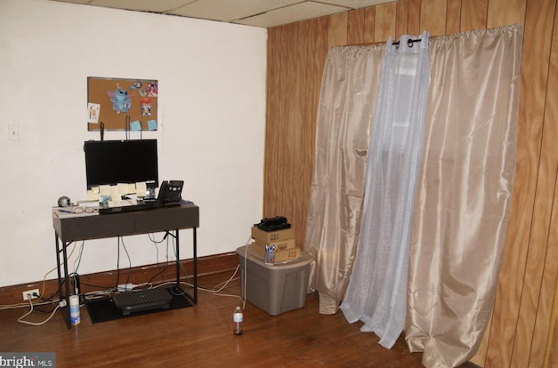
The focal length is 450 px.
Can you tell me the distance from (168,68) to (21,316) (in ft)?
7.56

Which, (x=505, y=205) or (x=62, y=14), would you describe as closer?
(x=505, y=205)

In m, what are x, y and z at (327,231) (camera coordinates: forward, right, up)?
(3.73, 0.40, -0.39)

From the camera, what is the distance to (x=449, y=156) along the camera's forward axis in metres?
2.82

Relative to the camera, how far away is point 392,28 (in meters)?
3.19

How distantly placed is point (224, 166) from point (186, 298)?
4.29 ft

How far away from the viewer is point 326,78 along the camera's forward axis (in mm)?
3661

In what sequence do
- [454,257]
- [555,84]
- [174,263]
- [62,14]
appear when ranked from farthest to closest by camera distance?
[174,263], [62,14], [454,257], [555,84]

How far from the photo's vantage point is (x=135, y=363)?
9.28ft

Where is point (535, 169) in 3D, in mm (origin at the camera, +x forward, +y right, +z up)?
(2514, 1426, 82)

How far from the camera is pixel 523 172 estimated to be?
2.57 metres

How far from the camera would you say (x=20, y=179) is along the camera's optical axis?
349 centimetres

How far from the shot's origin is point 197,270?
3.99 metres

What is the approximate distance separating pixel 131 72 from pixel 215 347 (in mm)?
2336

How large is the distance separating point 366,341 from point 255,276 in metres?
1.01

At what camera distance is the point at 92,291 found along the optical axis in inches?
152

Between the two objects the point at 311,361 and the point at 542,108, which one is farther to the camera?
the point at 311,361

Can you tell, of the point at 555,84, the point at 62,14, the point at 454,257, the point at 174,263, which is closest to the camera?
the point at 555,84

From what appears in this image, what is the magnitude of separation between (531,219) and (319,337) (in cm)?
161

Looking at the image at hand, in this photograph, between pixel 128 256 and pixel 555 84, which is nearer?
pixel 555 84

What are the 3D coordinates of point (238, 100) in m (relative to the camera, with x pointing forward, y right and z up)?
(4.41, -0.39, 0.82)

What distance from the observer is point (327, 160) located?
3.69 m

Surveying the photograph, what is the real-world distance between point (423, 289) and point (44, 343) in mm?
2547
